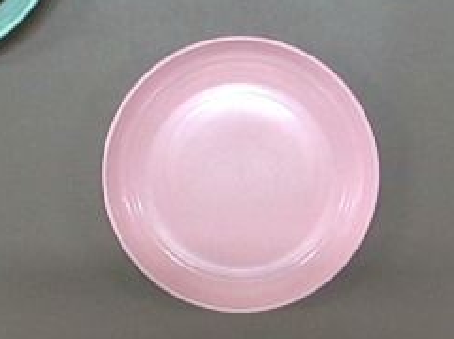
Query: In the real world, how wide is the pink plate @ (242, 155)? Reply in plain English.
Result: roughly 193 millimeters
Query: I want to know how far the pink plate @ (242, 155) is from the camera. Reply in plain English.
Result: The camera is 534 millimeters from the pink plate @ (242, 155).
